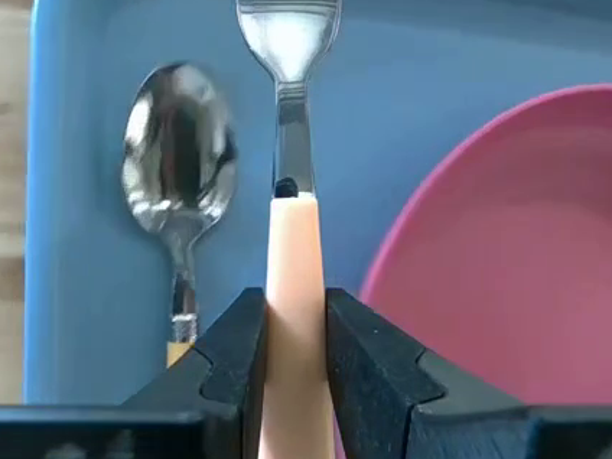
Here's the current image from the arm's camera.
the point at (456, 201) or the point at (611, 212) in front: The point at (456, 201)
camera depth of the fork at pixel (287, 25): 4.0 inches
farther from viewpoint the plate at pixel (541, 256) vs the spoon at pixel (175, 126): The plate
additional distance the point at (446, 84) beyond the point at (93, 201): 2.5 inches
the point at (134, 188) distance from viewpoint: 6.3 inches
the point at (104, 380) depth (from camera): 6.5 inches
